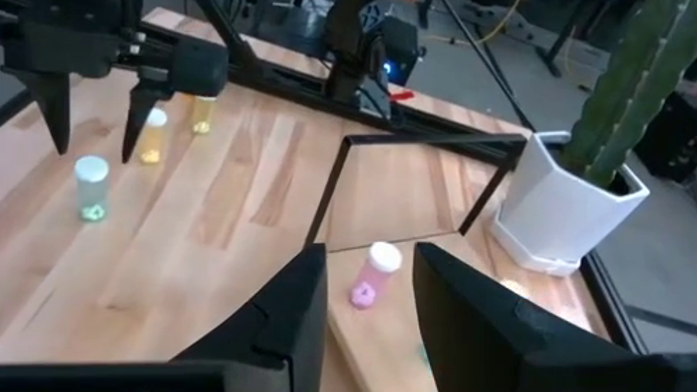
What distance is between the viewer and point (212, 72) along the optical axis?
342 millimetres

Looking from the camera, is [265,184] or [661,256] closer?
[265,184]

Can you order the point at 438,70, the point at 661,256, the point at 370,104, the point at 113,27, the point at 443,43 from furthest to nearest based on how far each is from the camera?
the point at 443,43, the point at 438,70, the point at 661,256, the point at 370,104, the point at 113,27

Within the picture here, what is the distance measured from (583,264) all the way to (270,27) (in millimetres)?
2143

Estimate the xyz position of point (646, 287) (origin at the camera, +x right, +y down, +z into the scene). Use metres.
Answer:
(1.419, 0.434, 2.174)

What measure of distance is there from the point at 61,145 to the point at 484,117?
2.364 feet

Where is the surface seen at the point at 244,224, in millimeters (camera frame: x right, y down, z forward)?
(-111, 30, 477)

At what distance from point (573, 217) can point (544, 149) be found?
0.084 meters

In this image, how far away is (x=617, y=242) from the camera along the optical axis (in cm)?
239.9

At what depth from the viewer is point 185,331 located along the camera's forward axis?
36.7 centimetres

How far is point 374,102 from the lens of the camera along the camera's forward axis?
2.357ft

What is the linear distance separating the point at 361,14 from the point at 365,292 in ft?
1.260

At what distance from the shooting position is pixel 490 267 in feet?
1.824

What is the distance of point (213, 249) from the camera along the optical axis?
1.439ft

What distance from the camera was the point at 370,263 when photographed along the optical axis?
13.96 inches

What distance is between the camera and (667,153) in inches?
122.21

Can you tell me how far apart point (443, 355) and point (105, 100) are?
585mm

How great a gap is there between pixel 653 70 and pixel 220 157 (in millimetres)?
476

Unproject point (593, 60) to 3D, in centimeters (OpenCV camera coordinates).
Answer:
(243.4, -135.2, 448.8)

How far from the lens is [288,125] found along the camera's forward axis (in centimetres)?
64.6

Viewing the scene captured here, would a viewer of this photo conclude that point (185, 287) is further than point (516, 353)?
Yes

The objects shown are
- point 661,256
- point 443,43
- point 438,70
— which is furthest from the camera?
point 443,43
